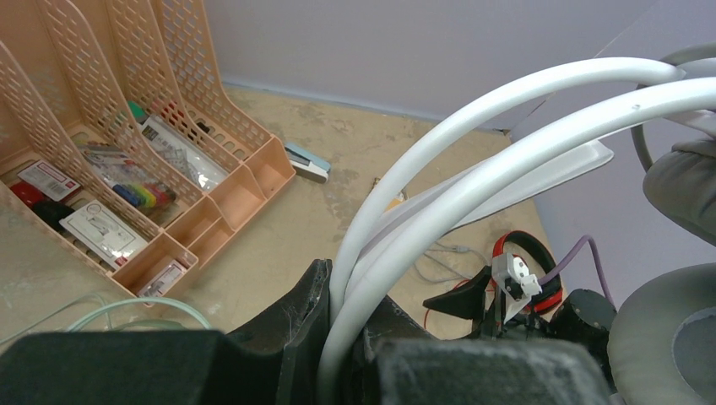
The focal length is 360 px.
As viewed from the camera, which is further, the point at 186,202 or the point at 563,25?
the point at 563,25

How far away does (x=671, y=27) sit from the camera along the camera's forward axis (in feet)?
2.344

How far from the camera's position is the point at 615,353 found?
0.170 m

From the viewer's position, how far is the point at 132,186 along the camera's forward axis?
51.4cm

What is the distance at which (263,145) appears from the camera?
659 millimetres

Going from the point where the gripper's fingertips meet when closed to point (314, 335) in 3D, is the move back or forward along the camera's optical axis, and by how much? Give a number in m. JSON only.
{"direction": "back", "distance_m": 0.063}

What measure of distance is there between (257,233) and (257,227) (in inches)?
0.44

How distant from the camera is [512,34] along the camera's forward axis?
0.761 m

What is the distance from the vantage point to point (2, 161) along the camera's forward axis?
51.5cm

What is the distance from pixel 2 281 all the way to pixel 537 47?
40.60 inches

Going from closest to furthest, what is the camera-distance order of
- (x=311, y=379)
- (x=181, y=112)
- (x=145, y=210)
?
(x=311, y=379) → (x=145, y=210) → (x=181, y=112)

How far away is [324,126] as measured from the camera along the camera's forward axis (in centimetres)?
80.5

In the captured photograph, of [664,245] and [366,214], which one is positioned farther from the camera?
[664,245]

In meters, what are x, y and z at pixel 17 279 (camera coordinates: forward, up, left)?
(0.477, -0.098, 0.460)

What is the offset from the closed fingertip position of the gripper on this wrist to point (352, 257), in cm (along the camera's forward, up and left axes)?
(-4.4, 1.0, -0.5)

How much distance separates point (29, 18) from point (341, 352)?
569 millimetres

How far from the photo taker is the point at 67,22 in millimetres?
413

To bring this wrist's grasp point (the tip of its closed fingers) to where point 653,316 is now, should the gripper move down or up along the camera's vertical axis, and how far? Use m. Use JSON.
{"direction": "down", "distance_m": 0.026}

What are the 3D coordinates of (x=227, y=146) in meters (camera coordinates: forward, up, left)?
(0.683, 0.112, 0.257)

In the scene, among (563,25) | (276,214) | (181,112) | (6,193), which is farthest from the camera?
(563,25)

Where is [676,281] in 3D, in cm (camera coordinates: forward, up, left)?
(16.9, -3.6, -14.8)

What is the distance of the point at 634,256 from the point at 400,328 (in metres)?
0.869

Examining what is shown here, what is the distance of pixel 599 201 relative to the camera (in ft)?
2.704

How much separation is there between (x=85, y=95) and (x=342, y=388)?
61.7 cm

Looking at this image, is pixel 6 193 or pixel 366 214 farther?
pixel 6 193

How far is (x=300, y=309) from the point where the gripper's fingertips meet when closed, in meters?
0.057

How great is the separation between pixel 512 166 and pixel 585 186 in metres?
0.928
